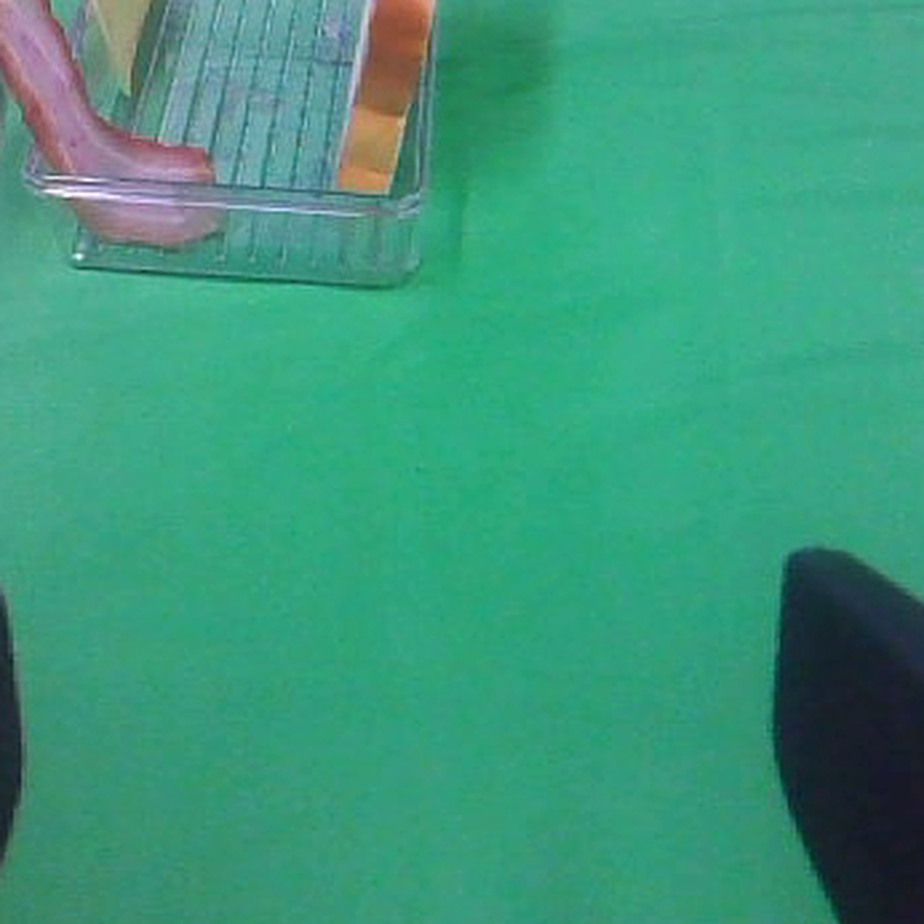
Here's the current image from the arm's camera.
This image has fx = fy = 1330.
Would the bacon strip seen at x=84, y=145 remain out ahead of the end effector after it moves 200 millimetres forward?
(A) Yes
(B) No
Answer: A
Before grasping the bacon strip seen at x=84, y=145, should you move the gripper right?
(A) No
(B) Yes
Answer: A
